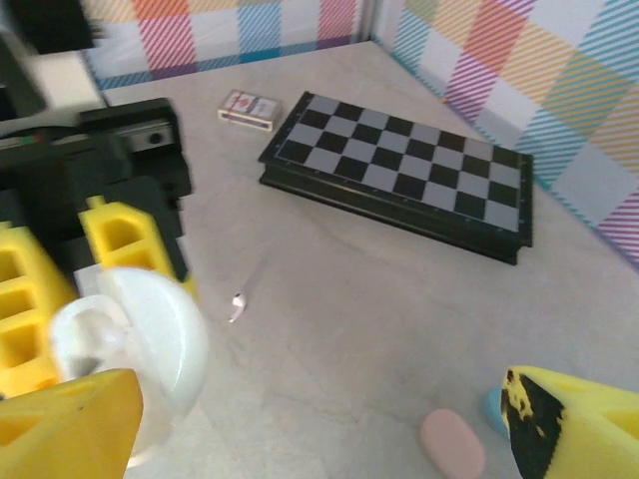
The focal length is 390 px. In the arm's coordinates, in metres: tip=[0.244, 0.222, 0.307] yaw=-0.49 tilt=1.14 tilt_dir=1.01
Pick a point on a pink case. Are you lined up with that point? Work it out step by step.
Pink case: at (451, 443)
Going straight down, the gripper lands: below the image
Offset right in the image ≈ 0.153 m
Offset up in the image ≈ 0.043 m
Image right, in the arm's axes = (cos(yaw), sin(yaw)) = (cos(-0.49), sin(-0.49)) = (0.882, -0.471)
Image up, in the arm's axes = (-sin(yaw), cos(yaw)) = (0.471, 0.882)
Move = offset right * image right + offset up * image up = 0.153 * (0.882, -0.471) + 0.043 * (0.471, 0.882) = (0.155, -0.034) m
Goal = tip + move = (0.244, 0.222) + (0.155, -0.034) = (0.399, 0.188) m
Length of the move = sqrt(0.155^2 + (-0.034)^2) = 0.159 m
Lined up (within 0.02 m)? 0.159 >= 0.02, so no
